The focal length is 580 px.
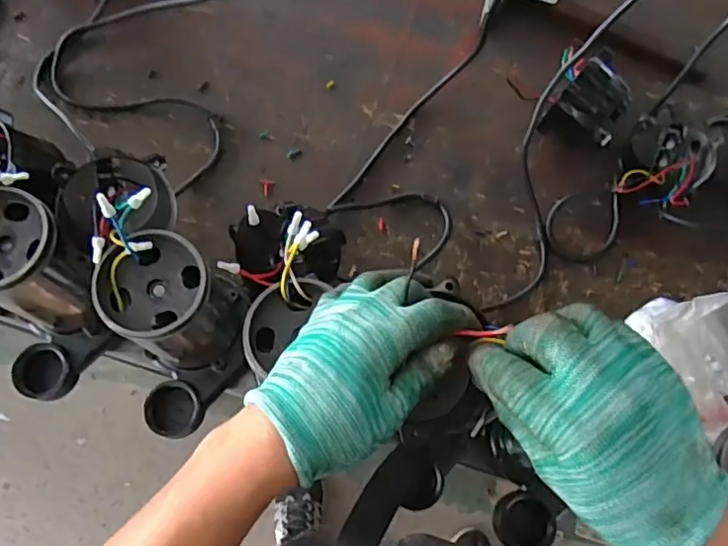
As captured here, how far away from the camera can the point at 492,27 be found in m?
0.77

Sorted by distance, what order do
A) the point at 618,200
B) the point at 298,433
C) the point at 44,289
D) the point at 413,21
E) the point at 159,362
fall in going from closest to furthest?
the point at 298,433, the point at 44,289, the point at 159,362, the point at 618,200, the point at 413,21

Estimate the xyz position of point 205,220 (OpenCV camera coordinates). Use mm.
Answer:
(-187, -62, 681)

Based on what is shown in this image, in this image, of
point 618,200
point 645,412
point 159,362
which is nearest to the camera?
point 645,412

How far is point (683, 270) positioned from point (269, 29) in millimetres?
603

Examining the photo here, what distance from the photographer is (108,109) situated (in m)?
0.72

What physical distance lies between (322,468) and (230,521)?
0.184 ft

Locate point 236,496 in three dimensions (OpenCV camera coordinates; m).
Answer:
(-0.068, 0.119, 0.308)

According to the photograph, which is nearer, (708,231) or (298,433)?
(298,433)

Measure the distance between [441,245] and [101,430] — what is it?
1055mm

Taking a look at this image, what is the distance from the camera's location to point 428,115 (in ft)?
2.40

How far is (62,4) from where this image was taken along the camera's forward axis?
751mm

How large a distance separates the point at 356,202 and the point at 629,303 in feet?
1.10

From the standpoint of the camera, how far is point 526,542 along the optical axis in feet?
1.81

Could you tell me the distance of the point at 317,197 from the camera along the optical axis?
0.69m

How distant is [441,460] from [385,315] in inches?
11.26

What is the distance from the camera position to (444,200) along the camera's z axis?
701mm

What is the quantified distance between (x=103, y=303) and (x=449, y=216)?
38.8 centimetres

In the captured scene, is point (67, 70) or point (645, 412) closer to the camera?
point (645, 412)

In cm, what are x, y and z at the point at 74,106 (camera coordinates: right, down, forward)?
(-35.9, -20.7, 71.6)

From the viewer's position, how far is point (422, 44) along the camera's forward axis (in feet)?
2.54

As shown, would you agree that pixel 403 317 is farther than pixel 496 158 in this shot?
No

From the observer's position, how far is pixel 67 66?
734mm
